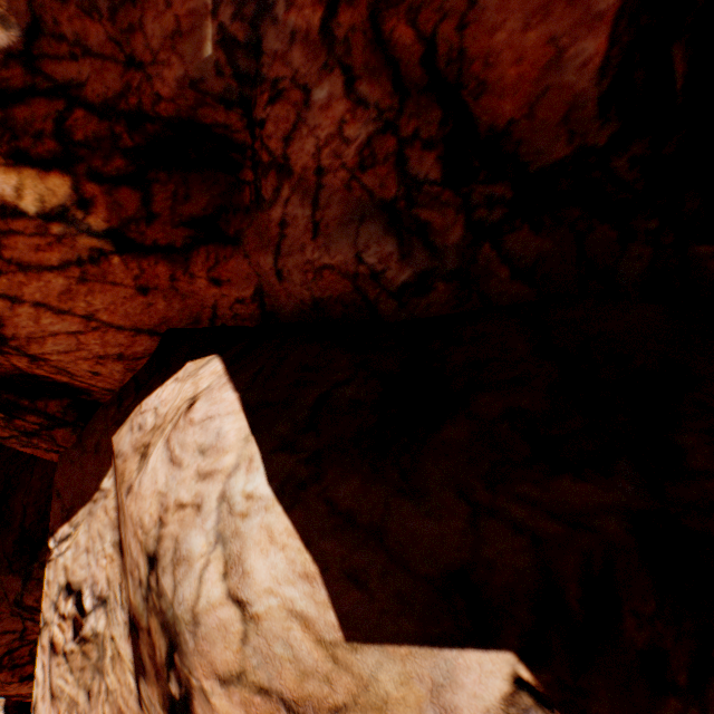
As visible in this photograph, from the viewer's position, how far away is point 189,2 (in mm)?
3891

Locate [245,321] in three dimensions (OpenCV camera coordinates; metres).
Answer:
(-1.91, -0.60, 6.13)

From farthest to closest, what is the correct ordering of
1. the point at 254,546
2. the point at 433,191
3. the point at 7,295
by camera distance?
the point at 7,295, the point at 433,191, the point at 254,546

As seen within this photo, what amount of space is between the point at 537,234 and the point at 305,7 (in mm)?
3589

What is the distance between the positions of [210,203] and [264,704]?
6206 mm

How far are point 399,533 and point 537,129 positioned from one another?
4.50m

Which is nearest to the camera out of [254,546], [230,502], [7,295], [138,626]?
[254,546]

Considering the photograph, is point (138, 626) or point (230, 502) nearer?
point (230, 502)

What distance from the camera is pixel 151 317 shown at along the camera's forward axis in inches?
236

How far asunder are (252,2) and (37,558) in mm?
15036

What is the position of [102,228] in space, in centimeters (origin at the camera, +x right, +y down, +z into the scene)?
(-354, -179, 496)

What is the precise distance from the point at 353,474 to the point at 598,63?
15.1 ft

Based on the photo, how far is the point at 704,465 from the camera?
2807 mm

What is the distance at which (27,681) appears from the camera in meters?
11.8

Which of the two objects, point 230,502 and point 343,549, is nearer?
point 343,549

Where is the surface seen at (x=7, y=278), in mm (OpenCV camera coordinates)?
(-4830, -1086, 4930)

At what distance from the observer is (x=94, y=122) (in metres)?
4.54

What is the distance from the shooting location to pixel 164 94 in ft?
14.2

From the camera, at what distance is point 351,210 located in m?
4.56

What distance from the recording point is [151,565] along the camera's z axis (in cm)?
433

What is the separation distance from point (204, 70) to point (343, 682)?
6.49 m

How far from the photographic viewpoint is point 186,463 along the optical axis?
445cm
